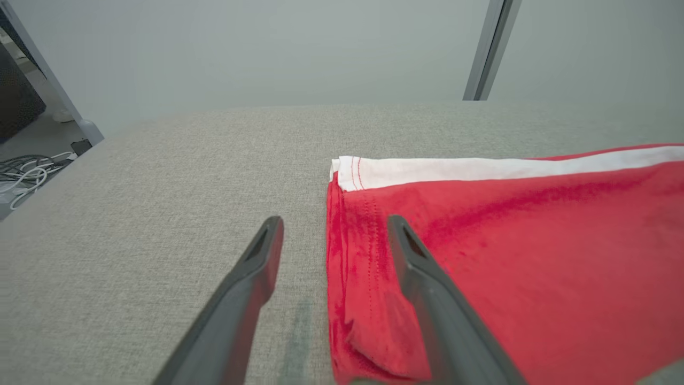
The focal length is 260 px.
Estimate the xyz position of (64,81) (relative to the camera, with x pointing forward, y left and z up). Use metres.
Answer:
(0.592, 0.666, 0.301)

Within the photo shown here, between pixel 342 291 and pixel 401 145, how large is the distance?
0.537 ft

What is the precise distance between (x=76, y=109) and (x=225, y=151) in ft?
2.340

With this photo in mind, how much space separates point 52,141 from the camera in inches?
42.47

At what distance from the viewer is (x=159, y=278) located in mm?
160

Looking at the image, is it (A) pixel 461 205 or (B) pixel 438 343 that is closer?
(B) pixel 438 343

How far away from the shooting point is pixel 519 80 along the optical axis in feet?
1.987

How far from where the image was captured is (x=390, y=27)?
0.530 metres

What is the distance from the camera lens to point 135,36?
53.1cm

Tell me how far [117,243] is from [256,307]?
0.175 m

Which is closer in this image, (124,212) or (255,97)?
(124,212)

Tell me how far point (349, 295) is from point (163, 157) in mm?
248

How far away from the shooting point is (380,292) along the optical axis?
0.137 metres

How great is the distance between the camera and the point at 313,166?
0.236 meters

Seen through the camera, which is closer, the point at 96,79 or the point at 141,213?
the point at 141,213

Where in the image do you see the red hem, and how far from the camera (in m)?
[352, 256], 0.155 m

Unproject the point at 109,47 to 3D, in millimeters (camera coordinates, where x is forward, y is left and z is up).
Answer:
(545, 507, 345)

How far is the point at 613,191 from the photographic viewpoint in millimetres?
165
